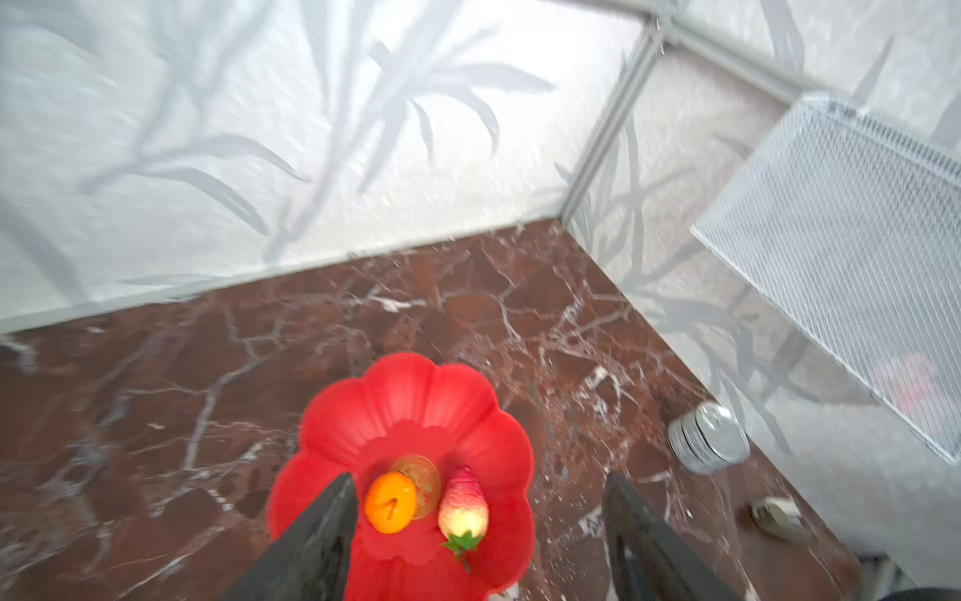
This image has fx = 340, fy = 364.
Would advancing the gripper 200 mm along its pointing direction carry the fingertips beyond the point level with the strawberry near (462, 514)? Return a boolean.
Answer:
true
To open up space between the gripper and the strawberry near (462, 514), which way should the gripper move sideways?
Answer:
right
Will the fingertips stop short of the bowl near (425, 409) if the gripper is pushed forward 500 mm? Return a boolean.
Answer:
false
In image coordinates, is the end effector's position left of the bowl near (425, 409)? Return a boolean.
Answer:
false
